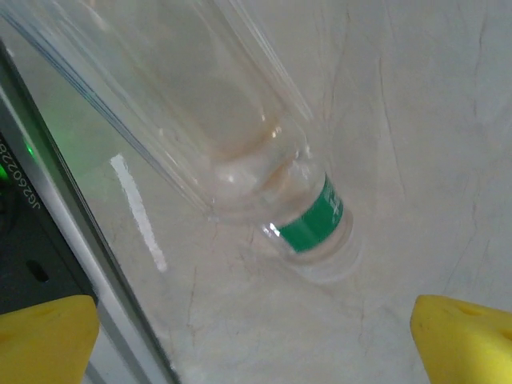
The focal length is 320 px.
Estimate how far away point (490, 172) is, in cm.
19.2
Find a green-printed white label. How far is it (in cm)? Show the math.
Pixel: (314, 227)
Opposite edges: (291, 245), (337, 195)
Apparent span = sqrt((337 - 291)**2 + (245 - 195)**2) = 68 px
True span ~ 3.0 cm
Distance from the camera = focal length * true span / apparent span = 320 * 3.0 / 68 = 14.1 cm
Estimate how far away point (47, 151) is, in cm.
14.5
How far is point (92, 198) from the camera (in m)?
0.160
